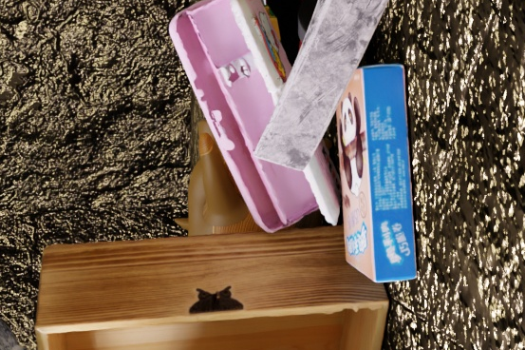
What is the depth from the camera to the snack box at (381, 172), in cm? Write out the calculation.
Edge pixels: (370, 65), (382, 282)
Physical size across the view ≈ 16.1 cm
Size in pixels = √((382 - 370)² + (282 - 65)²) = 217 px
Focal length ≈ 870 px
Depth = focal length × physical size / size in pixels = 870 × 16.1 / 217 = 64.5 cm
